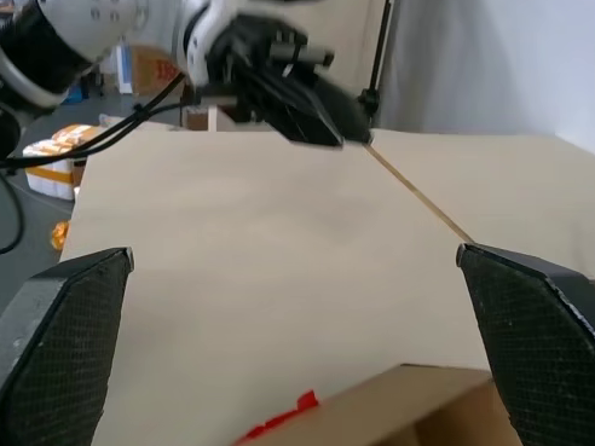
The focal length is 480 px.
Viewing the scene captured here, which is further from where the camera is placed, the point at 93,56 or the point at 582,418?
the point at 93,56

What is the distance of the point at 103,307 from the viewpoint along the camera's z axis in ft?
0.281

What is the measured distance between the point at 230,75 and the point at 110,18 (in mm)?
97

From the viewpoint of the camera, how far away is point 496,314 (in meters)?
0.089

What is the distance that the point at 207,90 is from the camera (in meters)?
0.287

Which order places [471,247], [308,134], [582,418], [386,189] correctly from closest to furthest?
[582,418], [471,247], [308,134], [386,189]

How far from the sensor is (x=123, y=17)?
1.016ft

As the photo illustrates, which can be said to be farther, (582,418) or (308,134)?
(308,134)

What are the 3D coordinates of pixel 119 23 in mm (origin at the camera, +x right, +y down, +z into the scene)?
(-118, -132, 311)

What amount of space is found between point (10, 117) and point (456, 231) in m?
0.437

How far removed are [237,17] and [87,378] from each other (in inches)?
10.14

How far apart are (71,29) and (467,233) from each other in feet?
1.398

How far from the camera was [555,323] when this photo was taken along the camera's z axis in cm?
7.1

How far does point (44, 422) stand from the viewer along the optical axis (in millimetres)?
61

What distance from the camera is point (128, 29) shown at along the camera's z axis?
1.041 ft

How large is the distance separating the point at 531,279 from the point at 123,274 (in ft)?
0.264

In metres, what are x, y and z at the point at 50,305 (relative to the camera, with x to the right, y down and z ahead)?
(-0.036, 0.012, 0.067)

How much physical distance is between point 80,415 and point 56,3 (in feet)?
1.019

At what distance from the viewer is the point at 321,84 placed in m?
0.276

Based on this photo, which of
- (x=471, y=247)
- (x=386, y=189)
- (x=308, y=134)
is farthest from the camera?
(x=386, y=189)

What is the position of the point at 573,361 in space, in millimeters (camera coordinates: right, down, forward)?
(39, 20, 67)

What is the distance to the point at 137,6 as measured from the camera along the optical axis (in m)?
0.307

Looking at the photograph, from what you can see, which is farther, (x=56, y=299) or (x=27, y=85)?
(x=27, y=85)
